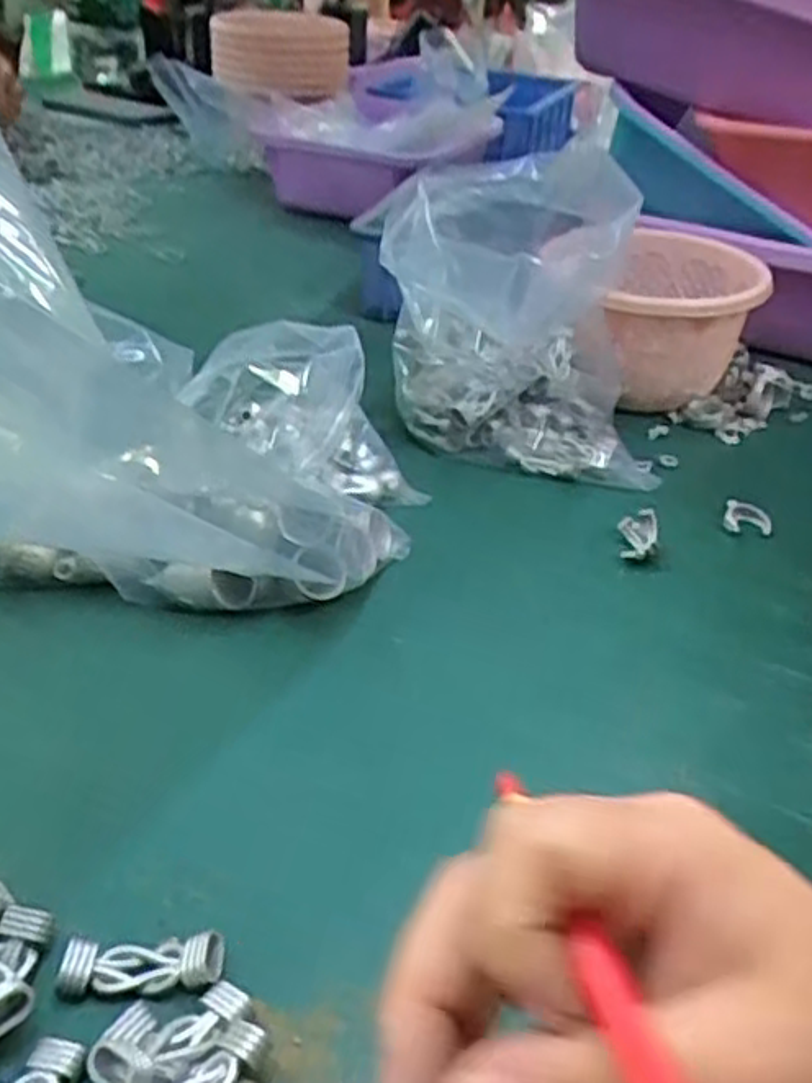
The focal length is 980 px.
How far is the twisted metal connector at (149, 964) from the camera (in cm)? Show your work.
Edge pixels: (58, 969), (223, 962)
Real size ≈ 4.8 cm
Size in the image = √((223 - 58)² + (969 - 962)²) = 165 px
Distance from the camera = focal length · real size / size in the image = 980 · 4.8 / 165 = 28.5 cm
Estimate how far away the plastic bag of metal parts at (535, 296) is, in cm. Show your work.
Edge pixels: (575, 142), (577, 482)
Real size ≈ 19.2 cm
Size in the image = √((577 - 575)² + (482 - 142)²) = 340 px
Distance from the camera = focal length · real size / size in the image = 980 · 19.2 / 340 = 55.3 cm
